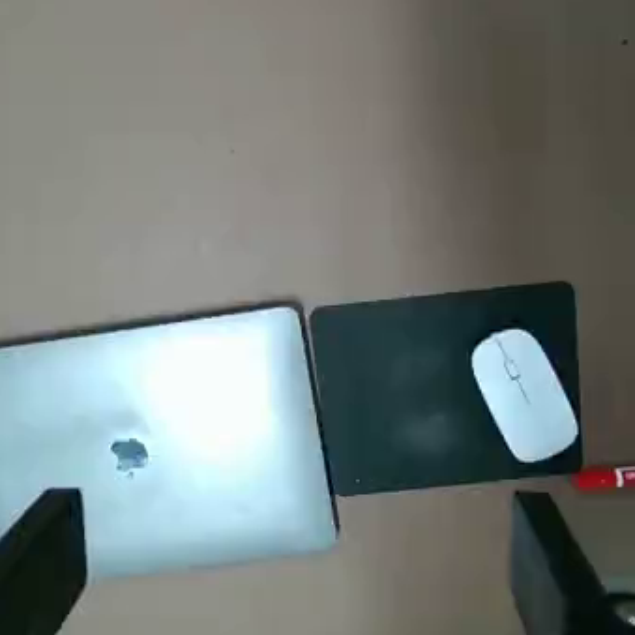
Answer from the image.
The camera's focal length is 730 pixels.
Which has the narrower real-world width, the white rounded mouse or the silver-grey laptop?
The white rounded mouse
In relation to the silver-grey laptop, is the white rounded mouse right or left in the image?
Right
